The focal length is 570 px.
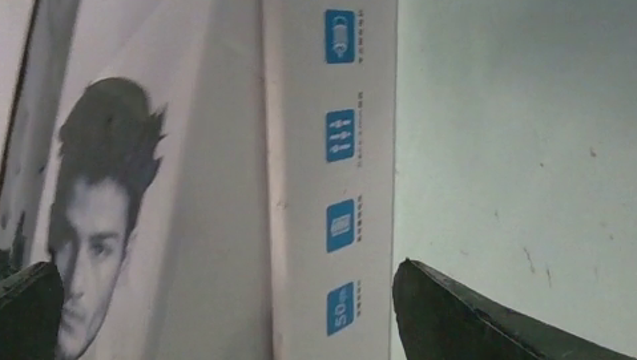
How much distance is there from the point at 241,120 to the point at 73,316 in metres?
0.08

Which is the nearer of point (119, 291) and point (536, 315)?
point (119, 291)

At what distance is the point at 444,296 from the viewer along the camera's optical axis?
12.0 cm

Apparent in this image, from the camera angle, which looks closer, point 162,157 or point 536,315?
point 162,157

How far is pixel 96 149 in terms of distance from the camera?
171mm

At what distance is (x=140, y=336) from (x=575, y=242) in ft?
0.41

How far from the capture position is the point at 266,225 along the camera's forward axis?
17.0 centimetres

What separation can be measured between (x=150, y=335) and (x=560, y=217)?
0.401 feet

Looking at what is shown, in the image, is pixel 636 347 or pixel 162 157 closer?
pixel 162 157

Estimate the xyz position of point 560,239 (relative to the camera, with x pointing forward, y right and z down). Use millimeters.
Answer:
(179, 70, 18)

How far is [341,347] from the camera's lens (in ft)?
0.65

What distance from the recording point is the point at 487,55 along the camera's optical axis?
18.5cm

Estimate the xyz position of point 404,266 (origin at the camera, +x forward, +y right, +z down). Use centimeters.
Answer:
(14.8, 2.1, 2.2)

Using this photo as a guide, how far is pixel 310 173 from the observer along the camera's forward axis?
0.575 feet

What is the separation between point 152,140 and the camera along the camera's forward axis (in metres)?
0.15

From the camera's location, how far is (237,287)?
0.16 meters

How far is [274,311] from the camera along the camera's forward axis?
17.6 cm

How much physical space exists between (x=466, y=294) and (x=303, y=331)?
0.246 feet

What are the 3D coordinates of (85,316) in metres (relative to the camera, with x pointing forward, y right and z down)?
(0.160, -0.069, 0.041)

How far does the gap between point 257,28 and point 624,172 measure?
0.11 m
